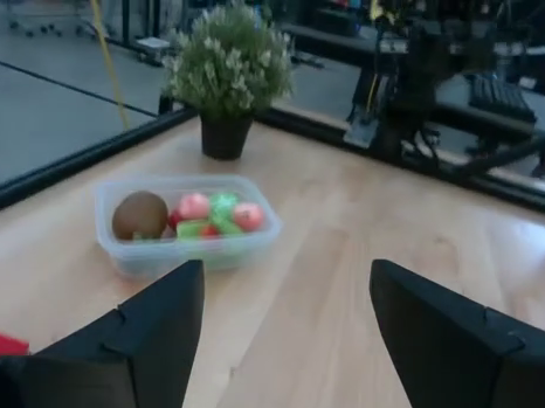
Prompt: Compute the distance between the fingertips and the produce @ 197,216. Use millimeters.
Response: roughly 280 mm

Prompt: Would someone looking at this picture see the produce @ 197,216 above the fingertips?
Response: yes

